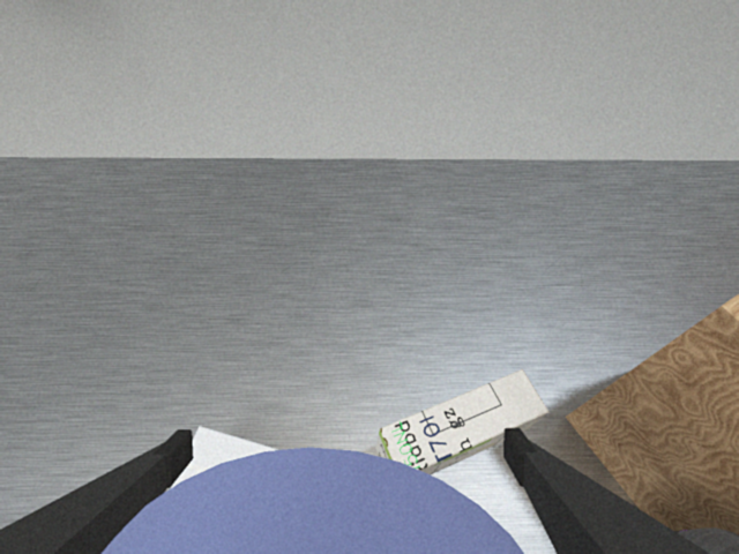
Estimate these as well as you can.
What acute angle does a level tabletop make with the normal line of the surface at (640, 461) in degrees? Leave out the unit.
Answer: 0
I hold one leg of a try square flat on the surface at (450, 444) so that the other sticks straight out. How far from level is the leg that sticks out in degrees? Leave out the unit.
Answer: 90
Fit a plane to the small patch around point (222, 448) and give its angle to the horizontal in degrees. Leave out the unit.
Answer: 0
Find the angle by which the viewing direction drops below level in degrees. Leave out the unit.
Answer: 57
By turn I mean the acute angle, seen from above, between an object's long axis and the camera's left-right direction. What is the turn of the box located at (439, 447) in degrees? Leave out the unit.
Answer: 23
